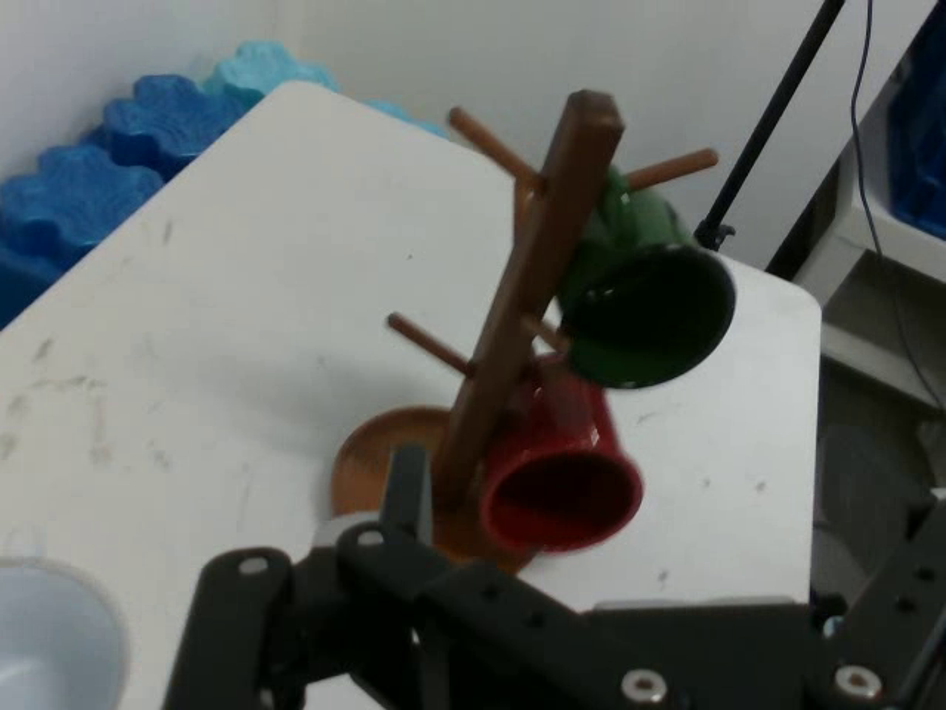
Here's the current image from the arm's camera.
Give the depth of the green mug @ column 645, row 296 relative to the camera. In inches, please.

18.1 inches

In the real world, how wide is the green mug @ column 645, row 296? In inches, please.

3.4 inches

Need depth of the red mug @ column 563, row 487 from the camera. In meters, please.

0.581 meters

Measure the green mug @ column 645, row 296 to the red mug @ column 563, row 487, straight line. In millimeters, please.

170 millimeters

